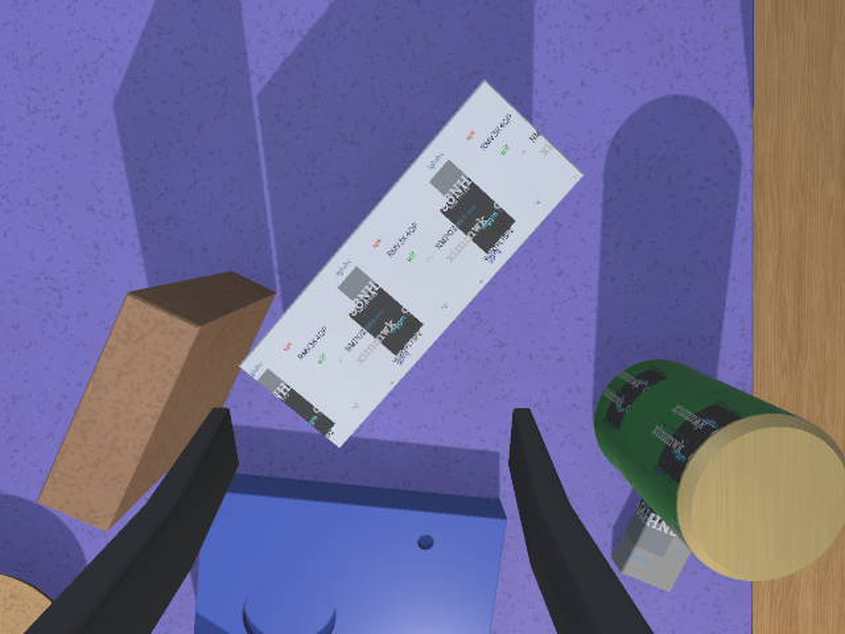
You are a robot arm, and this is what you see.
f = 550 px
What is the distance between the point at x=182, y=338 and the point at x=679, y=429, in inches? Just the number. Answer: 8.2
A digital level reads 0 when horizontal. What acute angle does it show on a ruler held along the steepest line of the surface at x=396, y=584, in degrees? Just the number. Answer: 0
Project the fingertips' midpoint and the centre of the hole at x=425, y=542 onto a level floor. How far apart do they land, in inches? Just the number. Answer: 5.0
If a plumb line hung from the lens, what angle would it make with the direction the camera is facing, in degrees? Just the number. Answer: 8
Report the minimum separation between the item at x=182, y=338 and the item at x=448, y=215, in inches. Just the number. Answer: 0.5
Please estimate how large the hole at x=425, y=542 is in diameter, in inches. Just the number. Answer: 0.4
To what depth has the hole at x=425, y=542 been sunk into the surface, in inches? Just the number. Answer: 0.2
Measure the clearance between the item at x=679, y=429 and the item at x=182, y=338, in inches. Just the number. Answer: 7.8
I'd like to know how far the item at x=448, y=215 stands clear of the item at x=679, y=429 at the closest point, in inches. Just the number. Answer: 4.3
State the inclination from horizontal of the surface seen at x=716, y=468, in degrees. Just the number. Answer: 0
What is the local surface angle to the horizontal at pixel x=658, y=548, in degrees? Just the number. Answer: 0
